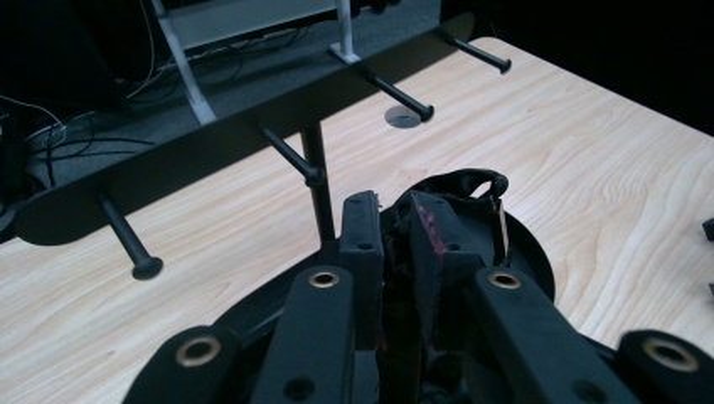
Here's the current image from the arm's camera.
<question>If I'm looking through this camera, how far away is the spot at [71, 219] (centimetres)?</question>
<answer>Looks like 12.8 centimeters.</answer>
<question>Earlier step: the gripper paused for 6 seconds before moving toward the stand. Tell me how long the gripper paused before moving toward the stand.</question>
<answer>The gripper paused for 6 seconds.</answer>
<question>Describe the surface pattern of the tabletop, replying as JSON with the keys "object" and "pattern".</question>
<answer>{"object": "tabletop", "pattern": "wood grain"}</answer>
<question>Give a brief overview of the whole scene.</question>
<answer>A dark gripper reaches over a light table toward a black stand with several pegs sticking out of its crossbar. A black item lies on the base of the stand, behind the gripper's jaws. Beyond the table there is a dark floor with cables and the light-coloured legs of some furniture.</answer>
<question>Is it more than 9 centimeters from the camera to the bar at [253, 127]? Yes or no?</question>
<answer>Yes.</answer>
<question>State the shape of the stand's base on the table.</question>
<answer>Round, like a disc</answer>
